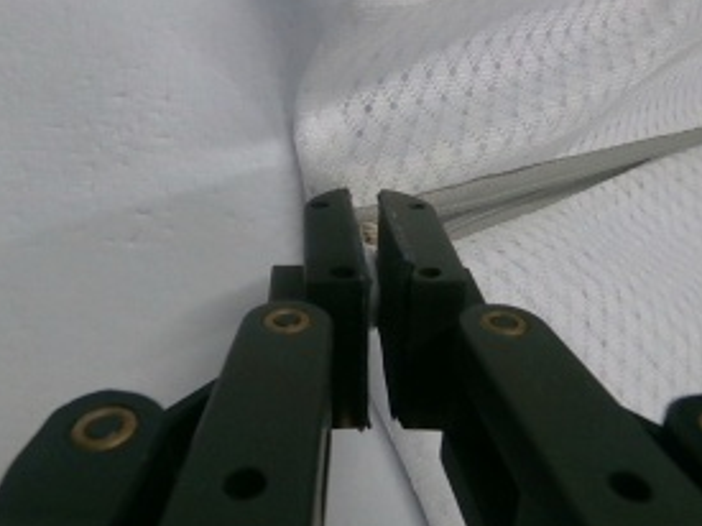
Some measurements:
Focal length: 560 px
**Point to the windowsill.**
no windowsill in view

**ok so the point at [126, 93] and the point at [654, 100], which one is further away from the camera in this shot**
point at [654, 100]

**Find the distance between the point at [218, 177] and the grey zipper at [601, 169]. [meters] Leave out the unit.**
0.131

